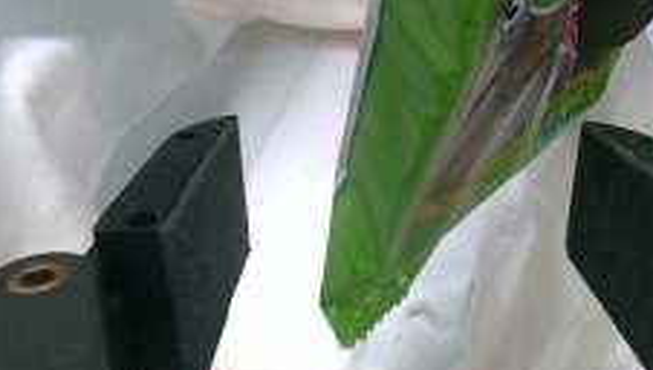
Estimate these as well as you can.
Q1. Camera distance of the surface at column 631, row 226? Roughly is fine. Write numbers in words.
A1. Nine centimetres

Q2. Camera distance of the surface at column 478, row 339? Roughly is fine. Write numbers in words.
A2. Nineteen centimetres

Q3. Camera distance of the surface at column 605, row 244? Roughly is fine. Write numbers in words.
A3. Ten centimetres

Q4. Camera distance of the surface at column 177, row 247? Roughly is fine. Write numbers in words.
A4. Eight centimetres

Q5. Camera distance of the surface at column 564, row 102? Roughly is fine. Write numbers in words.
A5. Fifteen centimetres

Q6. Camera distance of the surface at column 400, row 96? Roughly is fine. Write numbers in words.
A6. Ten centimetres

Q7. Give me the depth of the surface at column 608, row 183. Roughly is fine. Write numbers in words.
A7. Nine centimetres

